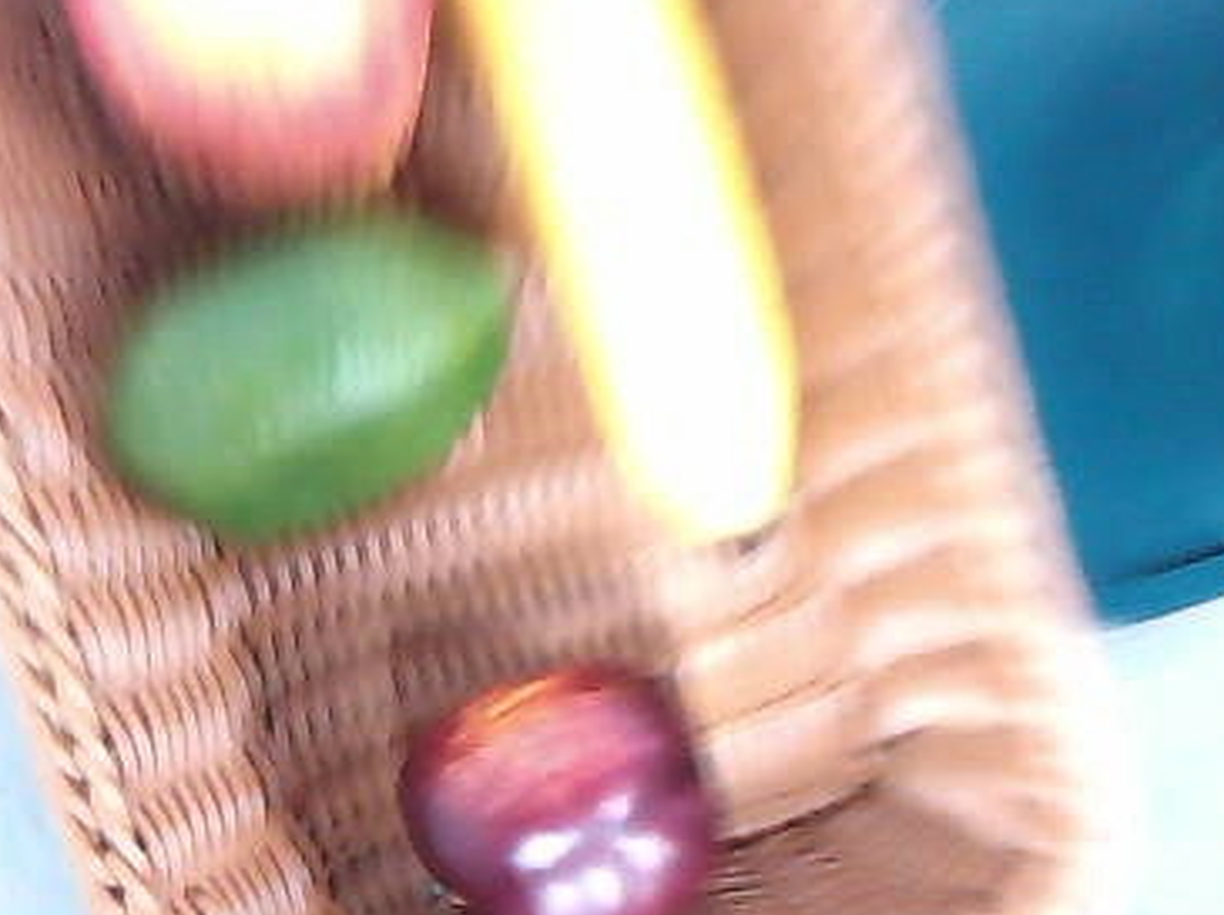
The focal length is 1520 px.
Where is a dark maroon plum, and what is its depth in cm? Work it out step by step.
Location: (554, 802)
Edges: (445, 882), (691, 759)
Apparent size = sqrt((691 - 445)^2 + (882 - 759)^2) = 275 px
Physical size: about 5.7 cm
Distance = focal length * physical size / apparent size = 1520 * 5.7 / 275 = 31.5 cm
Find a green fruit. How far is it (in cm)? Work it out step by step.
Location: (310, 373)
Edges: (113, 443), (507, 311)
Apparent size = sqrt((507 - 113)^2 + (443 - 311)^2) = 416 px
Physical size: about 8.2 cm
Distance = focal length * physical size / apparent size = 1520 * 8.2 / 416 = 30.0 cm
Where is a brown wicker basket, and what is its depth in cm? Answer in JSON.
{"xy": [866, 661], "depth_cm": 33.9}
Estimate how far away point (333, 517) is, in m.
0.344
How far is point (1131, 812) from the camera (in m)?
0.362
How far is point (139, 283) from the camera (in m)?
0.332
